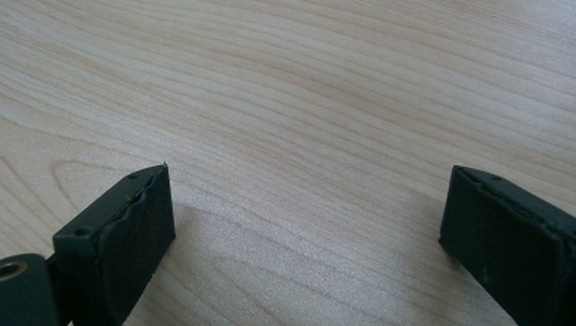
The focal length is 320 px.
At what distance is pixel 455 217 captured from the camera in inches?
3.36

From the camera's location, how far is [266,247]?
0.100 metres

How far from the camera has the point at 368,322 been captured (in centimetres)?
9.1

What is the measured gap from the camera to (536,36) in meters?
0.144

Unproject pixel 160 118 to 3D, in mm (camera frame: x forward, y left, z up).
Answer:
(120, 49, 17)

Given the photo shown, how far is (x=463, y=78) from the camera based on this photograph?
132mm

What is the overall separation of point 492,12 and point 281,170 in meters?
0.128

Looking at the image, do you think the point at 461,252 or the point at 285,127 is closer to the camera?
the point at 461,252

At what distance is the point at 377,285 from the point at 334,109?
64 mm

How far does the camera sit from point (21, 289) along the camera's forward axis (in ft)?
0.166

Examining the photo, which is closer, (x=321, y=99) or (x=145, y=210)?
(x=145, y=210)

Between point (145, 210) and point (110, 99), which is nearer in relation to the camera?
point (145, 210)

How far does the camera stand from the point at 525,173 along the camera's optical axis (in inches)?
4.45

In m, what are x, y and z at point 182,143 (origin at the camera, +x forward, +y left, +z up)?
(0.116, 0.039, 0.007)

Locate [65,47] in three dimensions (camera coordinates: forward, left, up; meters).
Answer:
(0.136, 0.097, 0.051)

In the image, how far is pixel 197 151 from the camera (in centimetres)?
11.5

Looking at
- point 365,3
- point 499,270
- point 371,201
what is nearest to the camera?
point 499,270

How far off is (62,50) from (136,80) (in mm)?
40

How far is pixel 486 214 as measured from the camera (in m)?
0.075

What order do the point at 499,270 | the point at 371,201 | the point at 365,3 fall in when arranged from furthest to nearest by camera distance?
the point at 365,3
the point at 371,201
the point at 499,270

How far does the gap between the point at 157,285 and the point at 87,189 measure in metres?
0.042

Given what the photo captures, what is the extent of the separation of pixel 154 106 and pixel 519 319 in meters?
0.126

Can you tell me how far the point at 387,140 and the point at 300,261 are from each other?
5.4 centimetres
